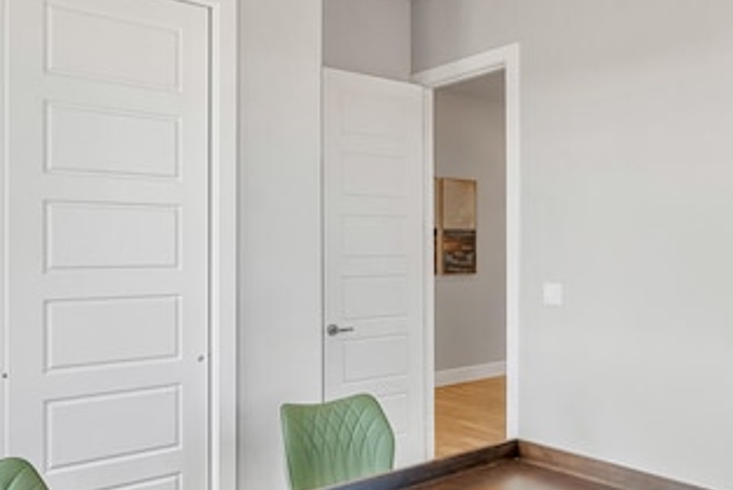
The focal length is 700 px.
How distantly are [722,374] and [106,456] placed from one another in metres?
2.49

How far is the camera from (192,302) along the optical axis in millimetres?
2955

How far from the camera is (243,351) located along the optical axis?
3056 millimetres

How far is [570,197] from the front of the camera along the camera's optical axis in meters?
3.45

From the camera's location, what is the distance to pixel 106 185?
9.04 feet

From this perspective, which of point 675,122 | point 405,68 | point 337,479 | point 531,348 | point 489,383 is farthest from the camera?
point 489,383

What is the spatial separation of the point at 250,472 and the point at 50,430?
842 mm

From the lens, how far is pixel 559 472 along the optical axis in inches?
69.3

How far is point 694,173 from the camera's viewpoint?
292 cm

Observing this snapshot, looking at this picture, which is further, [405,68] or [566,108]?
[405,68]

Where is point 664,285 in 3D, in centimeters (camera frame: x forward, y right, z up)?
(303, 134, -18)

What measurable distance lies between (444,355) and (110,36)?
4.64 m

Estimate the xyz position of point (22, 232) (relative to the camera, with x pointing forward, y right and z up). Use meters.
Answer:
(2.58, -1.20, 0.05)

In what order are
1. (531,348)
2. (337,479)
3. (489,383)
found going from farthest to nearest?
(489,383)
(531,348)
(337,479)

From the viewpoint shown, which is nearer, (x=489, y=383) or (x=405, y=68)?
(x=405, y=68)

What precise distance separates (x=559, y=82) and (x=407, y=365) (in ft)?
5.82

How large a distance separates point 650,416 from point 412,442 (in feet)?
4.74

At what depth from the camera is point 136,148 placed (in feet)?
9.26

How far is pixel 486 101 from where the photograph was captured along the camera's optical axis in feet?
22.7

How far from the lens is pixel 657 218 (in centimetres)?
306

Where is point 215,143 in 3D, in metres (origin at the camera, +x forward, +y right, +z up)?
(2.99, -0.62, 0.43)

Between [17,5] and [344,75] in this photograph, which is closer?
[17,5]

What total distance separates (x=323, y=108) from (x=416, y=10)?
118cm
